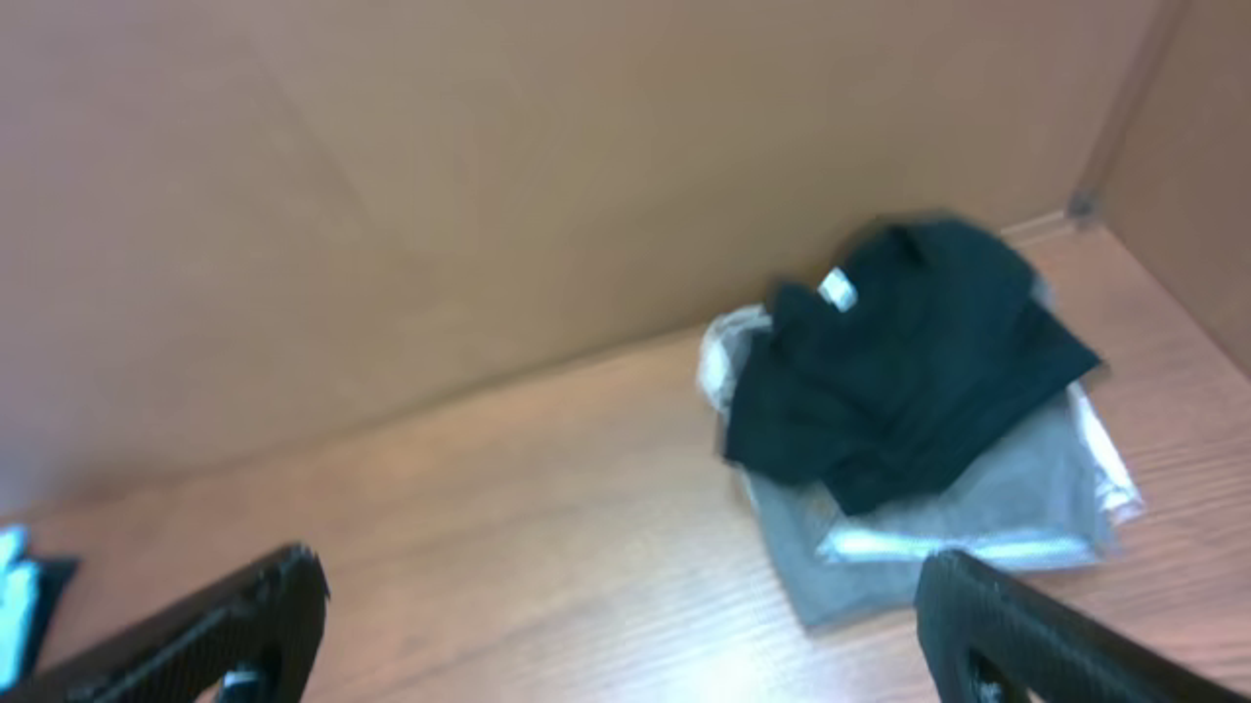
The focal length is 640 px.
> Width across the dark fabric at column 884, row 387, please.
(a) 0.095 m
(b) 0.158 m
b
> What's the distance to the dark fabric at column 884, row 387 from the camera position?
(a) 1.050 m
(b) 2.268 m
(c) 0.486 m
c
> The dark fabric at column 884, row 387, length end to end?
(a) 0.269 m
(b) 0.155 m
a
